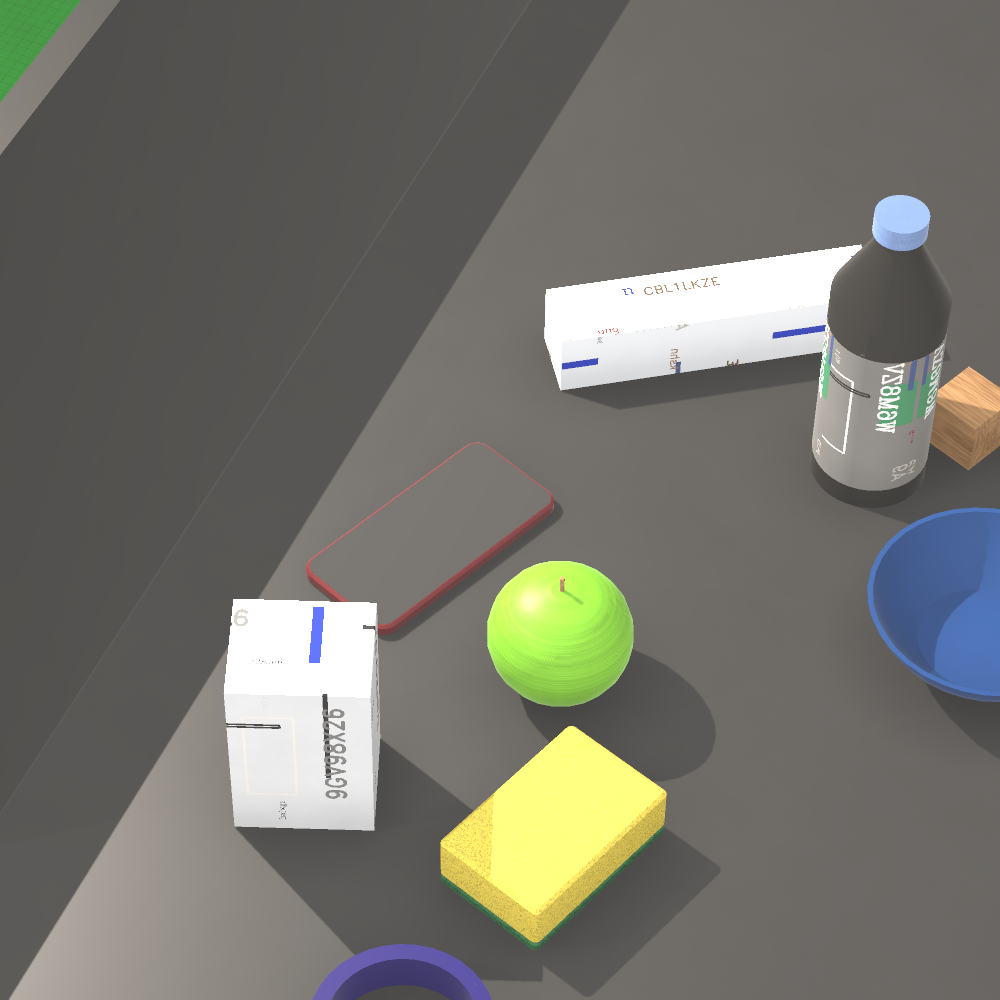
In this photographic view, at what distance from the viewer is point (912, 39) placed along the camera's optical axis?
7.265 ft

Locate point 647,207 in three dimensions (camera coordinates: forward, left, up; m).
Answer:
(2.106, -0.092, 0.183)

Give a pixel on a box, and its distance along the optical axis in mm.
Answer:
(303, 714), 1714 mm

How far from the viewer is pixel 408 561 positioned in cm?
190.2

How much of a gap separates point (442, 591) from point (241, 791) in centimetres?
19.2

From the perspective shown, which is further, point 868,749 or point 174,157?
point 174,157

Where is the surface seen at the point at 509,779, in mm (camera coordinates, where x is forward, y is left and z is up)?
(1770, -5, -147)

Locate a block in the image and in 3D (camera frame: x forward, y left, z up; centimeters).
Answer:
(967, 418), at (194.3, -26.9, 4.7)

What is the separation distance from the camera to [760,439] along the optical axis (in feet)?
6.489

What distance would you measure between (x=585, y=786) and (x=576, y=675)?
6.6 centimetres

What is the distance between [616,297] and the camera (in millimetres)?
1994

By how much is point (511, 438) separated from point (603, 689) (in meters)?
0.215

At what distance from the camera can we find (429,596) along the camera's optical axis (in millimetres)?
1886

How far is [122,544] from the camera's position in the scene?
7.046 feet

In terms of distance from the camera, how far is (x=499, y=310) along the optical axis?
2045mm

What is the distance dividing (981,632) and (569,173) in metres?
0.436

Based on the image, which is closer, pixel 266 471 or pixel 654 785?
pixel 654 785

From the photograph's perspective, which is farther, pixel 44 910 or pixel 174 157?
pixel 174 157

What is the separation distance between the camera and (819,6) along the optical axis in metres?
2.235
